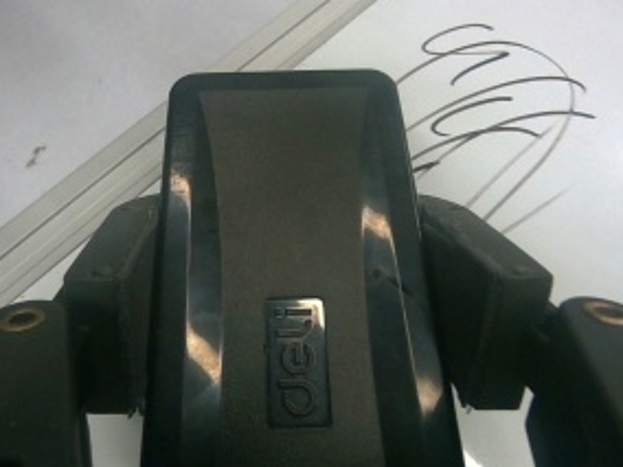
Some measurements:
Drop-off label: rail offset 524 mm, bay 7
(1) Camera distance of the glossy black eraser at (286, 259)? Roughly is fine.
Solution: around 79 mm
(2) How do the spot at pixel (356, 358) and the spot at pixel (25, 286) compare, which is closer to the camera?
Solution: the spot at pixel (356, 358)
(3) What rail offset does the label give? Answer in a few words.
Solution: 524 mm
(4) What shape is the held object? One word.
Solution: Rectangular
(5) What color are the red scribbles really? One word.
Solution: Black
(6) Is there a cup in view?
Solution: No, no cup is visible.
